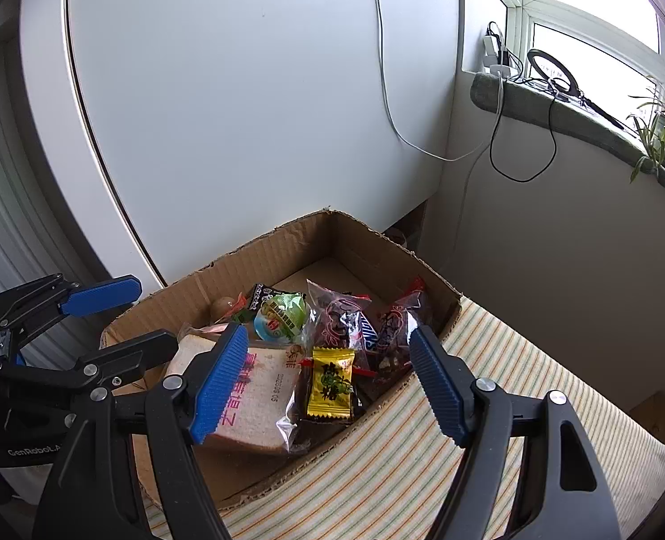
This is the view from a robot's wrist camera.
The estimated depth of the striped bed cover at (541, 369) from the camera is 19.9cm.
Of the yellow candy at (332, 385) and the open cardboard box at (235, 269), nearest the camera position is the yellow candy.
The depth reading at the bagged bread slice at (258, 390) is 16.8cm.
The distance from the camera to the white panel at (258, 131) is 24.1cm.
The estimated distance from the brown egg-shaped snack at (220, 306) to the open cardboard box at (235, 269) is 3.7cm.
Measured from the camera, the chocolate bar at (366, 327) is 19.5cm away.
